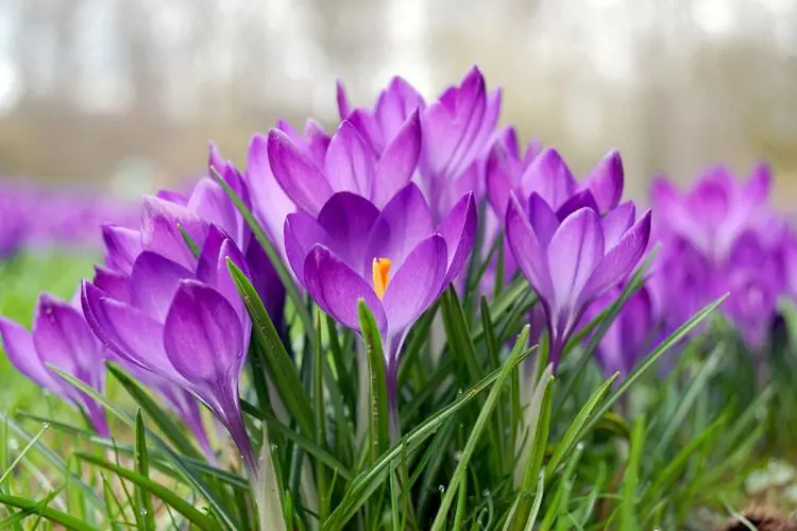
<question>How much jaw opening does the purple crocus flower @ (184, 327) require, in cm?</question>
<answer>about 3.8 cm</answer>
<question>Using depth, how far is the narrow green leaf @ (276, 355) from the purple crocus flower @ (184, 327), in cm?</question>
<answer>about 4.1 cm</answer>
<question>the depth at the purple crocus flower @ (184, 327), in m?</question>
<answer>about 0.300 m</answer>
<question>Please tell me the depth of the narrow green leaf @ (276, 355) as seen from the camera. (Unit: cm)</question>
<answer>about 33.5 cm</answer>
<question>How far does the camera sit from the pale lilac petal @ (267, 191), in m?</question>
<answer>about 0.355 m</answer>
